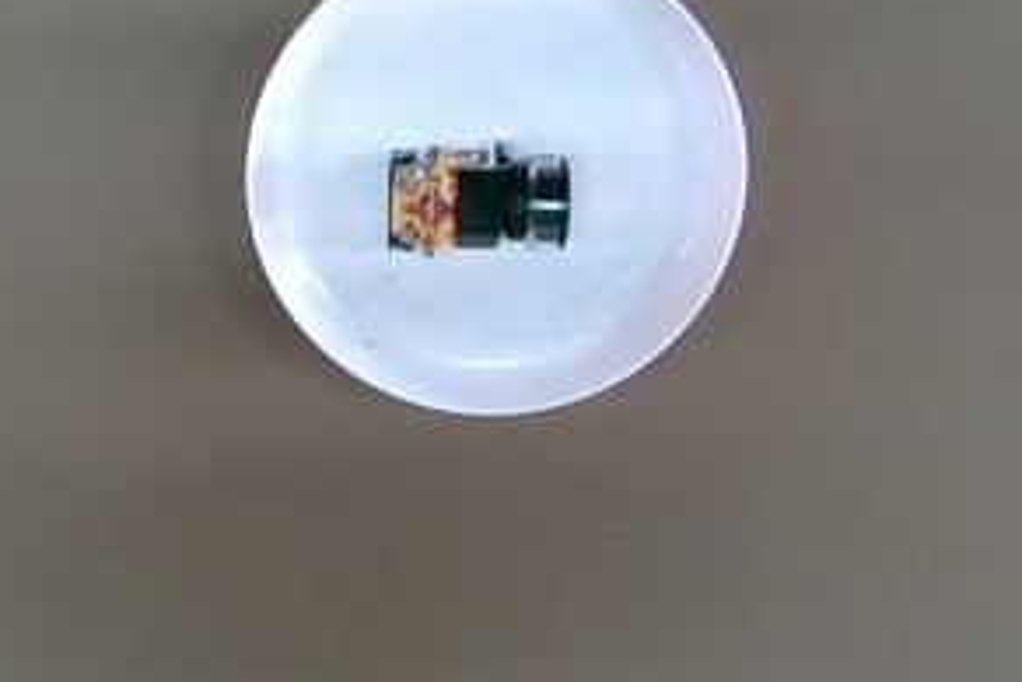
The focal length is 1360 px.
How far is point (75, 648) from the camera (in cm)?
57.5
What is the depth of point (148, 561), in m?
0.564
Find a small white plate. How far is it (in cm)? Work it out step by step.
Pixel: (512, 36)
Opposite edges: (324, 0), (666, 342)
Span in the image = √((666 - 324)² + (342 - 0)²) = 484 px
Physical span ≈ 18.4 cm
Depth = focal length × physical span / span in the image = 1360 × 18.4 / 484 = 51.7 cm
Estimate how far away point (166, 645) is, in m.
0.576
